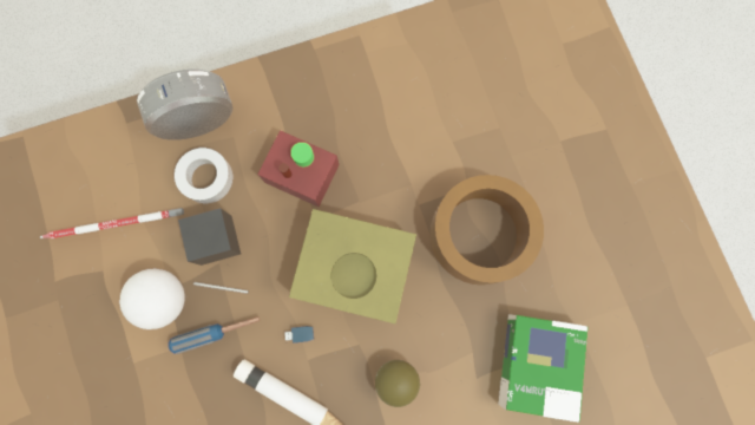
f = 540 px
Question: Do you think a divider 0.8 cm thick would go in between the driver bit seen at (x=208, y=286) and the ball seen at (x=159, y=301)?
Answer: yes

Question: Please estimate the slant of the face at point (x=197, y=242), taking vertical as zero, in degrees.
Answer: 90

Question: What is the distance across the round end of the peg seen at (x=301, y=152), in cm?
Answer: 2.0

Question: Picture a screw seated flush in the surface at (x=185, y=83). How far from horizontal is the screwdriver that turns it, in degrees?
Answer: 70

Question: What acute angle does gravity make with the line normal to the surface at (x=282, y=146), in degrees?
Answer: 0

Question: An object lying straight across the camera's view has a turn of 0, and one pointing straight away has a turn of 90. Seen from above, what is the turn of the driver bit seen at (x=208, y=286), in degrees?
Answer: 9

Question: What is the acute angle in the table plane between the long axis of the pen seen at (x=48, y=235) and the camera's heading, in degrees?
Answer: 77

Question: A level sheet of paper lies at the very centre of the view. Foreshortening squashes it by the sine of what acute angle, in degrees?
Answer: 80

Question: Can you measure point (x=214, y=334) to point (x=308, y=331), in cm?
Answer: 9.0

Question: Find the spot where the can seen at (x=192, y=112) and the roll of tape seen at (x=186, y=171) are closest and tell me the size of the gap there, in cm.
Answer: 1.8

